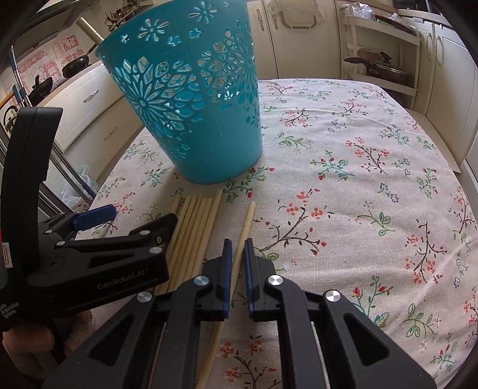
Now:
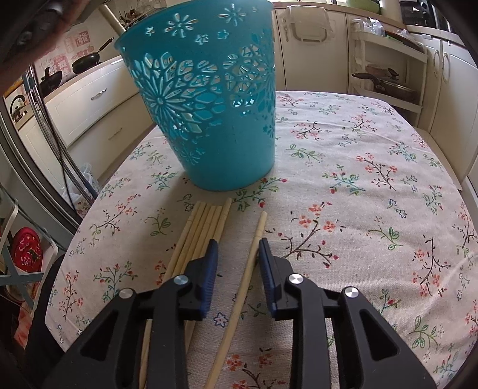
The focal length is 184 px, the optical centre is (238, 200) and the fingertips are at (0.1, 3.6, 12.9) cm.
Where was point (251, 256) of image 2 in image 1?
[240, 246]
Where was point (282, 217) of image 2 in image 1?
[270, 206]
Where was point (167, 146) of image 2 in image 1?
[157, 144]
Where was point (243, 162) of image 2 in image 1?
[229, 154]
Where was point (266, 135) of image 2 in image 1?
[249, 126]
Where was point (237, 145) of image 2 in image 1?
[221, 138]
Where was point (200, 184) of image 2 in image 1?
[190, 178]
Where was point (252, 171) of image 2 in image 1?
[240, 161]
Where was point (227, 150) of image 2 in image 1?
[212, 144]
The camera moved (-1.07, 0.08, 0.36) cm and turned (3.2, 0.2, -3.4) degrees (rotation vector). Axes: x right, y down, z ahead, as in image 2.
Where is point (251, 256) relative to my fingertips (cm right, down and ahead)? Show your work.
Match in image 1: (240, 246)
Lens distortion: small
With the camera's turn undone = (240, 246) rotated by (-3.2, -0.2, 3.4) degrees = (236, 257)
Parallax in x = 236 − 251 = -15 px
Pixels from centre = 236 − 238 = -2 px
Depth = (focal length × move right − pixels from centre × move ahead) ÷ parallax = (184 × (-1.07) − (-2) × 0.36) ÷ (-15) = (-196.88 − (-0.72)) ÷ (-15) = -196.16 ÷ (-15) = 13.1 cm
Right of the camera = (x − centre x) × depth ÷ focal length = (251 − 238) × 13.1 ÷ 184 = 0.9 cm
Down from the camera = (y − centre y) × depth ÷ focal length = (256 − 200) × 13.1 ÷ 184 = 4.0 cm
From the fingertips = (right, down, depth) − fingertips = (0.9, 4.0, 13.1) − (0.1, 3.6, 12.9) = (0.8, 0.4, 0.2) cm
Between the fingers? yes
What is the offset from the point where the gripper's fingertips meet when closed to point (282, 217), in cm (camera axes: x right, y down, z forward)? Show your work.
Match in image 1: (270, 206)
Lens distortion: too large to triangulate
Depth ≈ 14.3 cm
Right of the camera = (x − centre x) × depth ÷ focal length = (282 − 238) × 14.3 ÷ 184 = 3.4 cm
Down from the camera = (y − centre y) × depth ÷ focal length = (217 − 200) × 14.3 ÷ 184 = 1.3 cm
From the fingertips = (right, down, depth) − fingertips = (3.4, 1.3, 14.3) − (0.1, 3.6, 12.9) = (3.3, -2.3, 1.4) cm
Between the fingers? no
